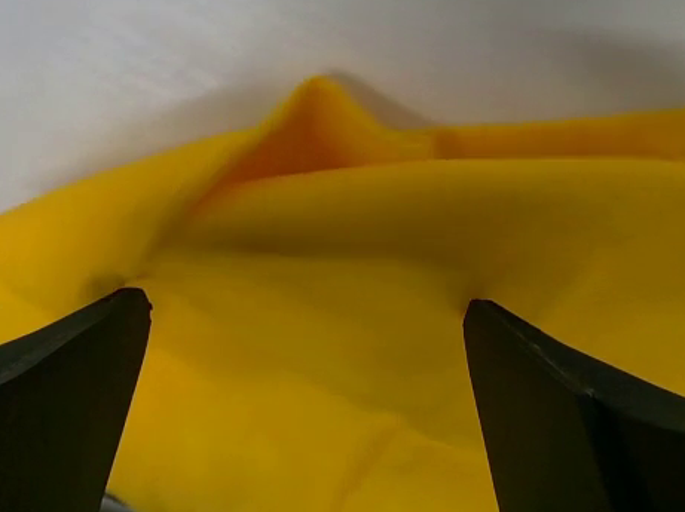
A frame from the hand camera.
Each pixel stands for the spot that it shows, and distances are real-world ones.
measured distance the spot at pixel (416, 437) to the spot at pixel (590, 63): 12.6 centimetres
3D distance between the spot at pixel (504, 107) and the spot at pixel (584, 79): 1.9 centimetres
farther one between the spot at pixel (42, 321) and the spot at pixel (584, 79): the spot at pixel (42, 321)
dist the spot at pixel (42, 321) to the spot at pixel (125, 162): 5.8 centimetres
the spot at pixel (278, 208) distance from lens: 14.5 centimetres
estimated depth of the spot at pixel (125, 162): 16.2 centimetres
viewer distance to the spot at pixel (416, 437): 19.6 centimetres
